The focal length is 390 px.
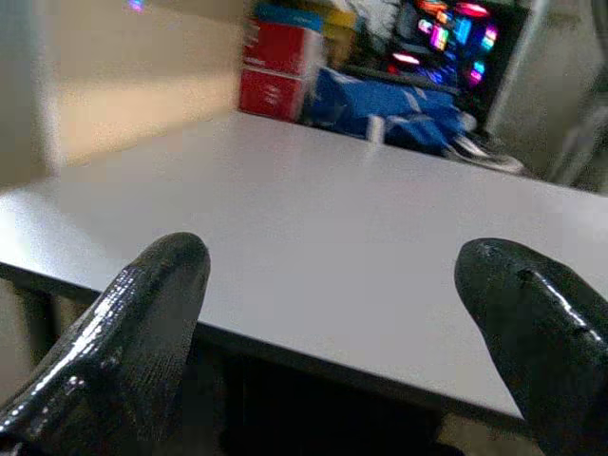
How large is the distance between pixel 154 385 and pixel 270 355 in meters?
0.196

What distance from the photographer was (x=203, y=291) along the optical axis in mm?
100

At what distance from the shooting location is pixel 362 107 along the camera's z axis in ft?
2.783

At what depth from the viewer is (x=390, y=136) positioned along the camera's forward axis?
873mm

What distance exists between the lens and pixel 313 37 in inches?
35.15

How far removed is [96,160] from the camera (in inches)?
18.80

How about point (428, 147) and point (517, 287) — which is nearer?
point (517, 287)

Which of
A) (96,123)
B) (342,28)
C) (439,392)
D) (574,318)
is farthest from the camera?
(342,28)

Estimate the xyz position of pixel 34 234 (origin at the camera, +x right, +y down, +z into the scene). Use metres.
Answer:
(-0.221, 0.009, 0.312)

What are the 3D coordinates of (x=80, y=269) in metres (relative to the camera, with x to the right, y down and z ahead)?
(-0.164, 0.034, 0.280)

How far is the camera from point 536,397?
0.238ft

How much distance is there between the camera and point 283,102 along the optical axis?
2.966ft

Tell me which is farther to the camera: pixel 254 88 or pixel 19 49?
pixel 254 88

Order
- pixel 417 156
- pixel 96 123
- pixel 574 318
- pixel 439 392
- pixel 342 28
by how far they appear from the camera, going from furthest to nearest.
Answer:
pixel 342 28 > pixel 417 156 > pixel 96 123 > pixel 439 392 > pixel 574 318

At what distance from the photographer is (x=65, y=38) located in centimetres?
40.1

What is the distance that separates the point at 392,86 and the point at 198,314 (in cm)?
88.1

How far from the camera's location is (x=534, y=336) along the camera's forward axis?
0.072 meters

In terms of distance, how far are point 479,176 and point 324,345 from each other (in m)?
0.651

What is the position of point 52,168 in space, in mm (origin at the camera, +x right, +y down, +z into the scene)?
(-286, -62, 434)

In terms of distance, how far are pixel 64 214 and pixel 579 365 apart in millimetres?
393

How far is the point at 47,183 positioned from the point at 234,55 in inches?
22.41

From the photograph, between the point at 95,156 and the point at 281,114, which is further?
the point at 281,114

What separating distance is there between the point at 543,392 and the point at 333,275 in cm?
26.4
